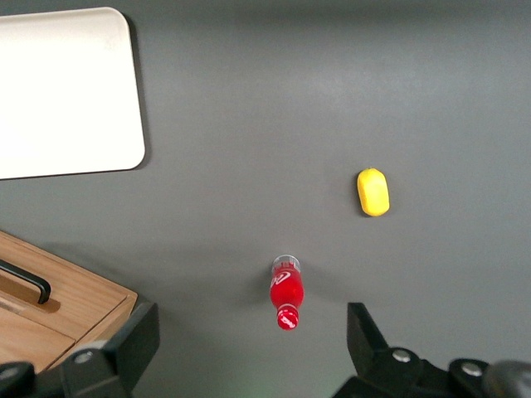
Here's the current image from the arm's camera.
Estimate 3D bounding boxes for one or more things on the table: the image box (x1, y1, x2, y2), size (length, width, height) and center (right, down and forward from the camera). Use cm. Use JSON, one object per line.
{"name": "red bottle", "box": [270, 255, 304, 330], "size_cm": [4.7, 3.6, 19.1], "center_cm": [3.2, 13.5, 50.3]}
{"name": "yellow object", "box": [358, 168, 390, 216], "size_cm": [7.8, 4.5, 4.4], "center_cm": [18.3, -1.4, 55.0]}

